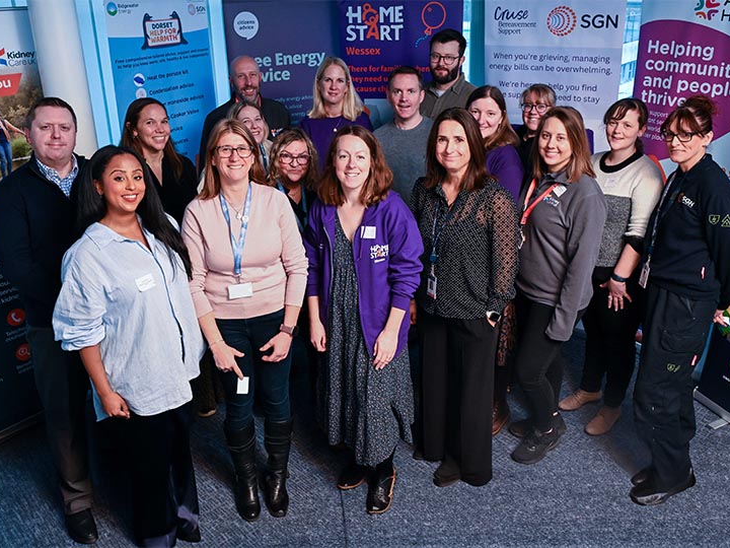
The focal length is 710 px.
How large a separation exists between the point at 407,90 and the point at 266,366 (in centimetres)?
181

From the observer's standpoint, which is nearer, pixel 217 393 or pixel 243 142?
pixel 243 142

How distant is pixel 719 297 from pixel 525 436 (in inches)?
44.4

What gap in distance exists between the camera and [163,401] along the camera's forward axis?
2.43 metres

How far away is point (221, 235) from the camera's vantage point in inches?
105

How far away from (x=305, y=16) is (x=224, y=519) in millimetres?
3801

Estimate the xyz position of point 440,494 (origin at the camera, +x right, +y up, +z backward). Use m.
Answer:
(0.33, -0.97, -3.12)

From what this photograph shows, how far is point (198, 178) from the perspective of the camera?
12.4 ft

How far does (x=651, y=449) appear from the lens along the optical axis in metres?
3.00

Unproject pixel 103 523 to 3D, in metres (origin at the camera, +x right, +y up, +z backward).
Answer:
(-1.11, -1.06, -2.99)

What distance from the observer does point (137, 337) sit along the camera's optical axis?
2310 mm

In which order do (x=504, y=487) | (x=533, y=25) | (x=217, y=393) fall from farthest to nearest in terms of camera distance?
(x=533, y=25), (x=217, y=393), (x=504, y=487)

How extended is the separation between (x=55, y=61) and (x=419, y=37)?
8.63 ft

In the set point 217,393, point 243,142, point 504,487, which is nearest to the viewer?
point 243,142

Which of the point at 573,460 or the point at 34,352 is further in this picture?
the point at 573,460

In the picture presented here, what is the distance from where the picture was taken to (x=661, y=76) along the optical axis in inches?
153

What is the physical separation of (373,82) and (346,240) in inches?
114

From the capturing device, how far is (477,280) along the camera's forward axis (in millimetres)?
2780

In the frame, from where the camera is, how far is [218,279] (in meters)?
2.71

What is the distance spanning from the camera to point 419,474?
3.26 m

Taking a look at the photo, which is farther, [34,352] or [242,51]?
[242,51]

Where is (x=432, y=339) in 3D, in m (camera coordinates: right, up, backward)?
(0.29, -0.28, -3.00)

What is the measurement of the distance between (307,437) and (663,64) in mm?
2745
